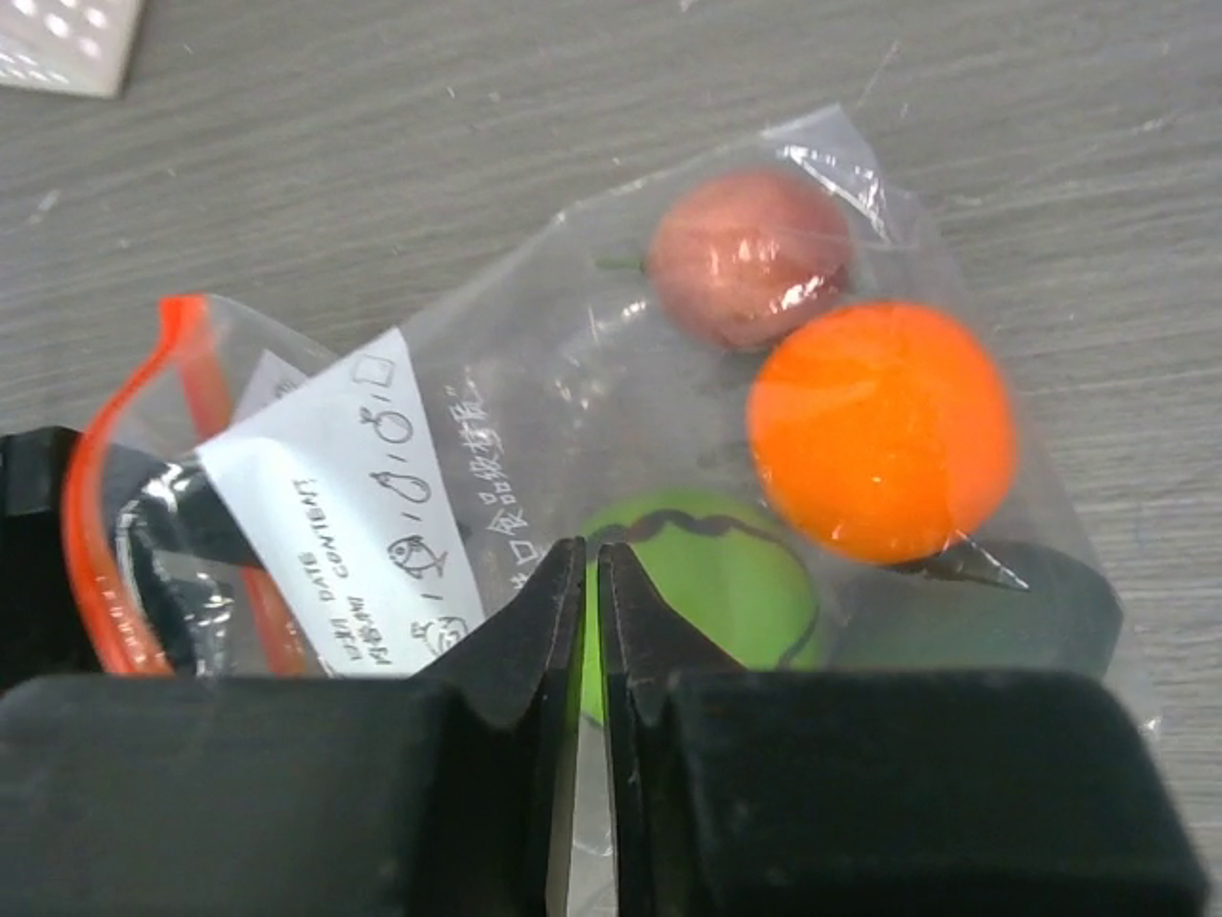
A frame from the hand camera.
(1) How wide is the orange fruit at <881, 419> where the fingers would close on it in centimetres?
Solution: 7.4 cm
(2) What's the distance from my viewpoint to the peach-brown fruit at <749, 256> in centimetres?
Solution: 23.4 cm
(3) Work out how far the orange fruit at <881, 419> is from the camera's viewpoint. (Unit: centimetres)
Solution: 20.3 cm
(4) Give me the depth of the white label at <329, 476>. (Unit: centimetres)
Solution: 18.3 cm
